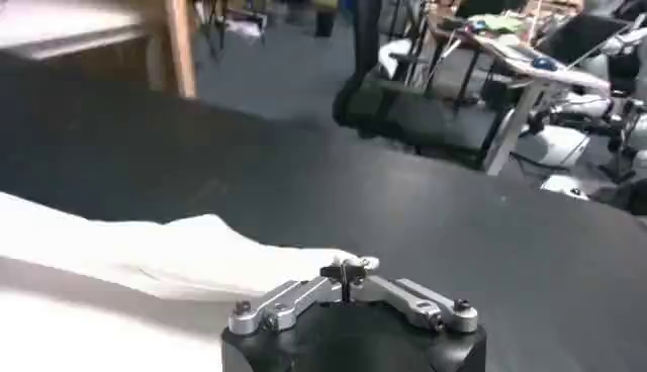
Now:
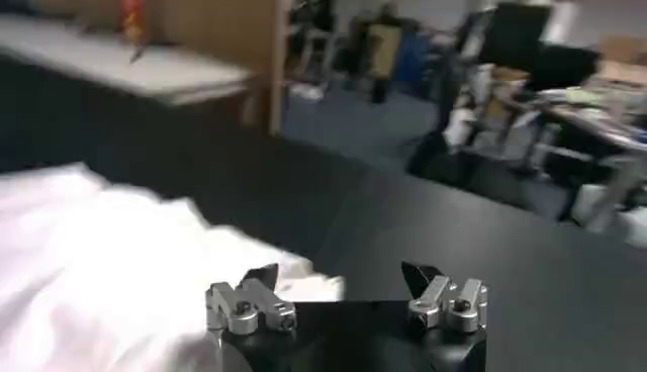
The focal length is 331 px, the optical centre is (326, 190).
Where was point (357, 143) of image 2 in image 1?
[298, 82]
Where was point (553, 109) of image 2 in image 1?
[473, 37]
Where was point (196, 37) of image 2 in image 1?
out of view
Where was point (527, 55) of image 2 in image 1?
out of view
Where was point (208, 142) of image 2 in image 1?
[51, 100]
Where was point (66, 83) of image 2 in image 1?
out of view
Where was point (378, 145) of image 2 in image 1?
[320, 83]
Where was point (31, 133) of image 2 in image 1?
out of view
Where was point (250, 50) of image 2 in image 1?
out of view
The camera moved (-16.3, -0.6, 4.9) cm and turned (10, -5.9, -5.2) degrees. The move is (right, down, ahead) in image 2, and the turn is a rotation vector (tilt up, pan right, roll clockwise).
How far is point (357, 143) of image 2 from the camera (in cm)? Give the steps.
In image 1: (298, 82)
Lens distortion: small
With the camera's turn undone = (298, 82) rotated by (-10, 5.9, 5.2) degrees = (340, 143)
Disparity in x = 340 - 357 = -17 px
Pixels from centre = 340 - 326 = 14 px
Depth = (focal length × move right - pixels from centre × move ahead) / disparity = (331 × (-16.3) - 14 × 4.9) / (-17) = (-5395.3 - 68.6) / (-17) = -5463.9 / (-17) = 321.4 cm
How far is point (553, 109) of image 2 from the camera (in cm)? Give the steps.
In image 1: (473, 37)
Lens distortion: small
With the camera's turn undone = (473, 37) rotated by (-10, 5.9, 5.2) degrees = (516, 111)
Disparity in x = 516 - 553 = -37 px
Pixels from centre = 516 - 326 = 190 px
Depth = (focal length × move right - pixels from centre × move ahead) / disparity = (331 × (-16.3) - 190 × 4.9) / (-37) = (-5395.3 - 931) / (-37) = -6326.3 / (-37) = 171.0 cm
